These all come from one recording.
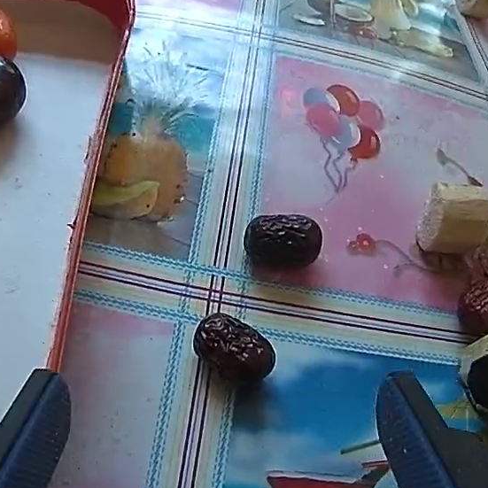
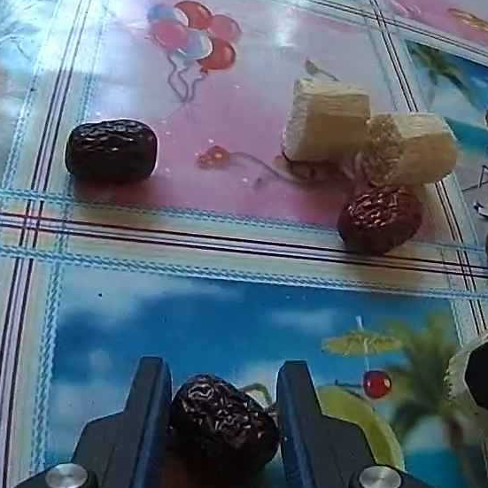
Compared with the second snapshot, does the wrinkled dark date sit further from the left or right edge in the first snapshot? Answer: Right.
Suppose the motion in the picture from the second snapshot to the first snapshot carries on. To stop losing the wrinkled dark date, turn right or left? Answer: Left.
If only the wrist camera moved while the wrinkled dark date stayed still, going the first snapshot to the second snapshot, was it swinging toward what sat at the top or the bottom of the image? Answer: The bottom.
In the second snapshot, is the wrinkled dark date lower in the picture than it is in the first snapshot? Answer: No.
